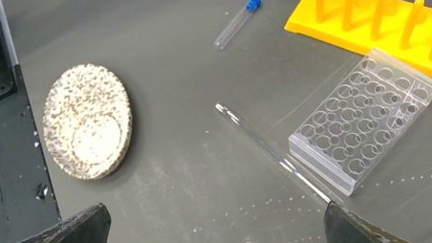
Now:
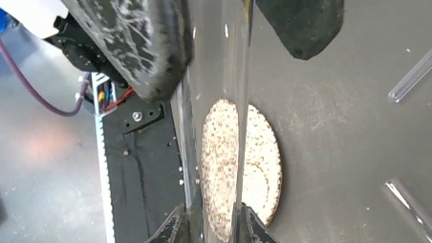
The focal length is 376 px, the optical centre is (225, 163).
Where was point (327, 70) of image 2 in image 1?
[165, 33]
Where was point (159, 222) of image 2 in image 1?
[13, 185]
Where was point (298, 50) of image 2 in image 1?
moved
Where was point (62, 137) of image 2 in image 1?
out of view
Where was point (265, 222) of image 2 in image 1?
[118, 157]
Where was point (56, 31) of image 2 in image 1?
out of view
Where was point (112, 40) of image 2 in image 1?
moved
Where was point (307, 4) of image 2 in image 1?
moved
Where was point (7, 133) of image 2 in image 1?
out of view
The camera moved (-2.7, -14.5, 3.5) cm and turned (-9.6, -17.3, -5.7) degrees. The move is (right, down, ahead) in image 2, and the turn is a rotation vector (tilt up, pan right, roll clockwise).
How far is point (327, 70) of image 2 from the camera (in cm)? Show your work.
In image 1: (165, 33)
Lens distortion: small
Corrected for the turn = (165, 33) rotated by (9.6, 17.3, 5.7) degrees = (297, -43)
Parallax in y = -43 - 70 = -113 px
Pixels from centre = -43 - 163 = -206 px
Depth = (focal length * move down - pixels from centre * move ahead) / parallax = (376 * (-14.5) - (-206) * 3.5) / (-113) = (-5452 - (-721)) / (-113) = -4731 / (-113) = 41.9 cm
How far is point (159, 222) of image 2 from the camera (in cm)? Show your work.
In image 1: (13, 185)
Lens distortion: small
Corrected for the turn = (13, 185) rotated by (9.6, 17.3, 5.7) degrees = (145, 109)
Parallax in y = 109 - 222 = -113 px
Pixels from centre = 109 - 163 = -54 px
Depth = (focal length * move down - pixels from centre * move ahead) / parallax = (376 * (-14.5) - (-54) * 3.5) / (-113) = (-5452 - (-189)) / (-113) = -5263 / (-113) = 46.6 cm
